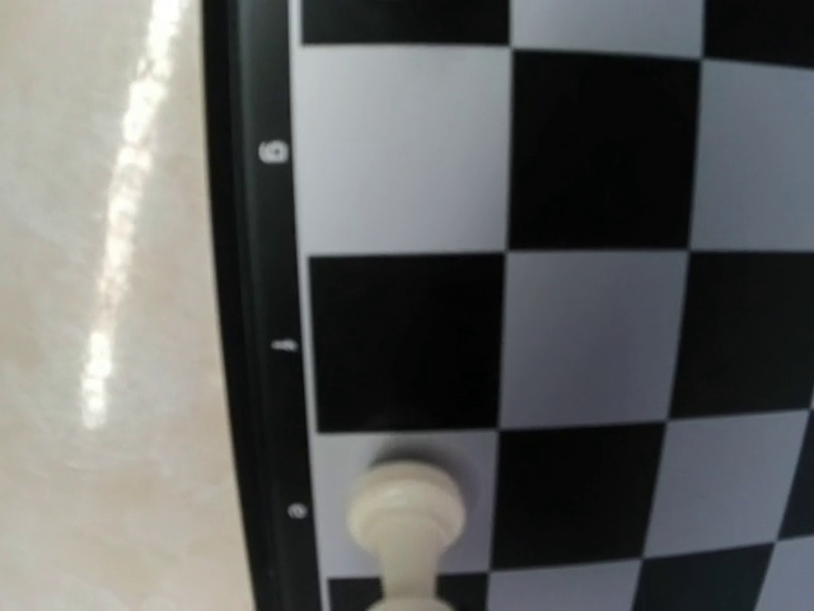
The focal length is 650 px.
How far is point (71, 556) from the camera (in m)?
0.14
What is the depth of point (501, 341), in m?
0.11
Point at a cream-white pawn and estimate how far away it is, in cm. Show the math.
Location: (408, 512)
Edge pixels: (352, 535), (459, 535)
Apparent size = 459 - 352 = 107 px
True size ≈ 1.8 cm
Distance = focal length · true size / apparent size = 650 · 1.8 / 107 = 10.9 cm
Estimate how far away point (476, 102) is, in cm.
9.5
